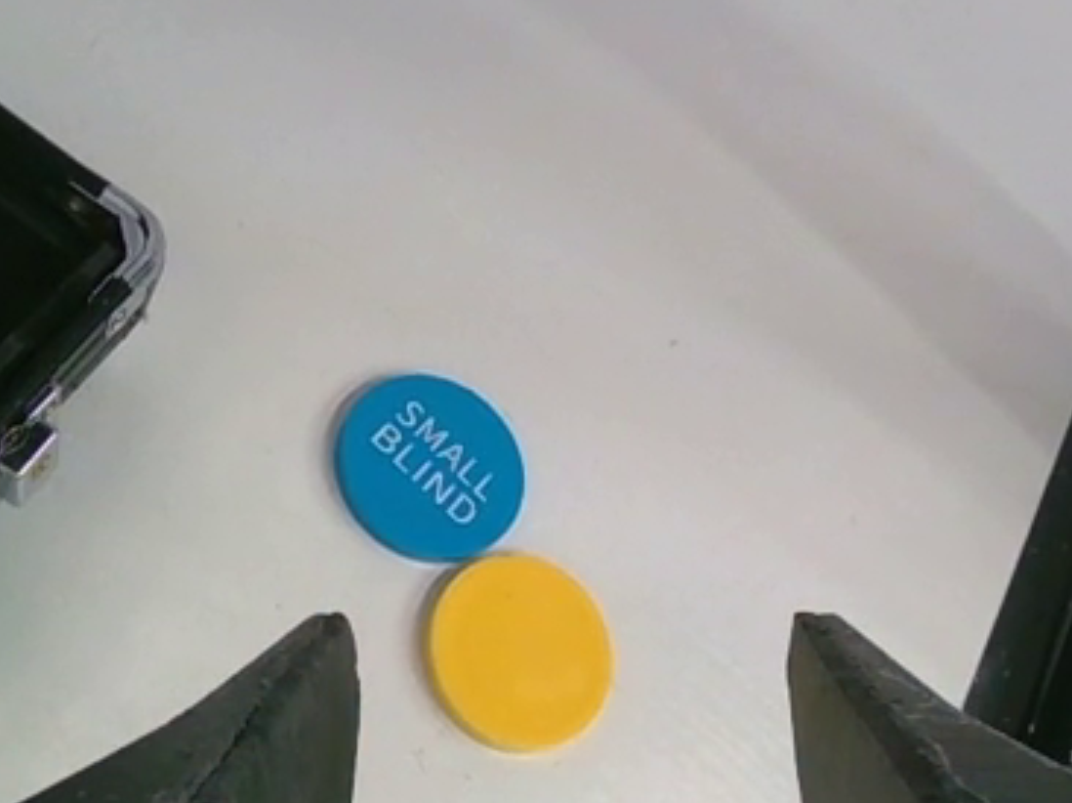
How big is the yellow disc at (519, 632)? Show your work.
Physical size ≈ 4.9 cm
Edge pixels: (519, 555), (519, 748)
Size in the image = 748 − 555 = 193 px
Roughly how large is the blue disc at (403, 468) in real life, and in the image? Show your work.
Physical size ≈ 4.9 cm
Edge pixels: (335, 468), (522, 468)
Size in the image = 522 − 335 = 187 px
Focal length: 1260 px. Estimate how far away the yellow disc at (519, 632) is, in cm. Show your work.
Distance = focal length × physical size / size in the image = 1260 × 4.9 / 193 = 32.0 cm
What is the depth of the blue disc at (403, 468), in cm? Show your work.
Distance = focal length × physical size / size in the image = 1260 × 4.9 / 187 = 33.0 cm
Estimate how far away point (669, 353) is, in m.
0.38
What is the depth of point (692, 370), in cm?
38.2
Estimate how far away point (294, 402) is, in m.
0.31
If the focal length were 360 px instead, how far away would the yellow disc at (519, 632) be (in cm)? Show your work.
Distance = focal length × physical size / size in the image = 360 × 4.9 / 193 = 9.1 cm
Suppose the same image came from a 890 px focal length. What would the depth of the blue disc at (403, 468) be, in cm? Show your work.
Distance = focal length × physical size / size in the image = 890 × 4.9 / 187 = 23.3 cm
